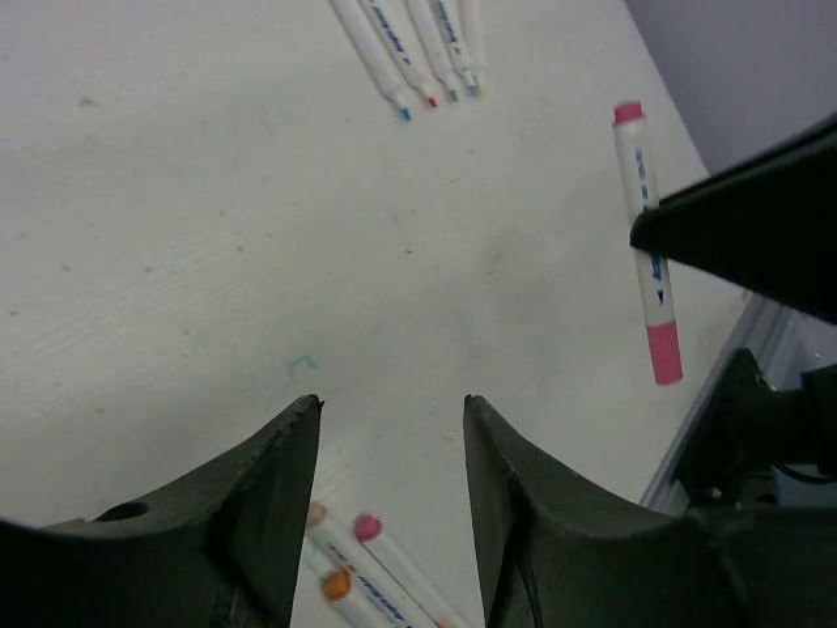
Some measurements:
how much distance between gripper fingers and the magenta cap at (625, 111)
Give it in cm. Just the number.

14.0

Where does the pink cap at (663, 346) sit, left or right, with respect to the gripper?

right

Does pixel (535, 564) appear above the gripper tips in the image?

no

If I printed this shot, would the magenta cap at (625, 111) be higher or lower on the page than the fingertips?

higher

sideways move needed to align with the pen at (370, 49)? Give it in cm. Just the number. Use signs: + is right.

-2.5

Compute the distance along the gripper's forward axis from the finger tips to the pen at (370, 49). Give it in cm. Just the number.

25.5

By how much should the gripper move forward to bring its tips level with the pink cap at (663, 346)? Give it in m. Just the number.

0.057

